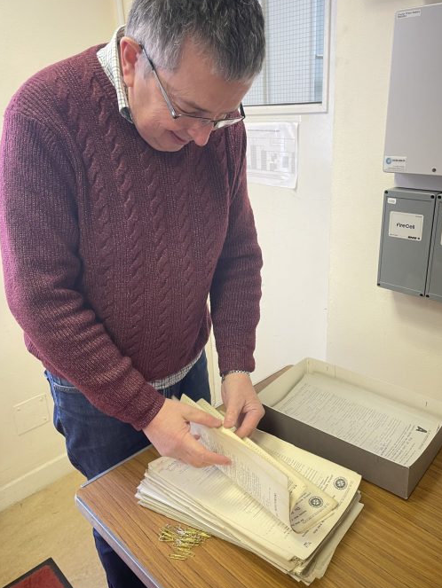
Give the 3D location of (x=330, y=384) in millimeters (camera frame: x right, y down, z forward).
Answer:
(276, 228, 1223)

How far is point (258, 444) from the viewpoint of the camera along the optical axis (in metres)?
1.00

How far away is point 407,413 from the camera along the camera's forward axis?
110 cm

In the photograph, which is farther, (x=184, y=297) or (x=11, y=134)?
(x=184, y=297)

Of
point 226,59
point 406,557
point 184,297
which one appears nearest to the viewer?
point 226,59

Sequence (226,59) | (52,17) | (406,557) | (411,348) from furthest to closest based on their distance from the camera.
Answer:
(52,17) → (411,348) → (406,557) → (226,59)

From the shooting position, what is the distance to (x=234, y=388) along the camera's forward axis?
3.42 ft

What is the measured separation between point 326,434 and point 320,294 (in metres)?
0.65

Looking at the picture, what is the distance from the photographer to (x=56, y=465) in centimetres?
213

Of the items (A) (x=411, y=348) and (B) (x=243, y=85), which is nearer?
(B) (x=243, y=85)

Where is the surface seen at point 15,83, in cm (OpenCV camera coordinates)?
(-72, -73, 168)

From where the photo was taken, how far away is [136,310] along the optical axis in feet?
3.02

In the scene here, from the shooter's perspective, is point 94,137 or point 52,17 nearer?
point 94,137

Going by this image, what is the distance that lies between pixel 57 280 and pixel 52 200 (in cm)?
13

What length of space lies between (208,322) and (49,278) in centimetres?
50

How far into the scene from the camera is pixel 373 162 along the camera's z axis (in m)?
1.16

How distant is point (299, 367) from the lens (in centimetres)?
125

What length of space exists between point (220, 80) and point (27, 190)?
338mm

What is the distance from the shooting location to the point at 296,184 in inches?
60.4

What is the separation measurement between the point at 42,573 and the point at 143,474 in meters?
1.06

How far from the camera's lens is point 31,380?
1.97 m

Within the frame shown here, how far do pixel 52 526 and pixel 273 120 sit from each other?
1741 mm

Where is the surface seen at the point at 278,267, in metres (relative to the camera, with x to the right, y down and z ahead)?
(0.20, -0.09, 1.71)
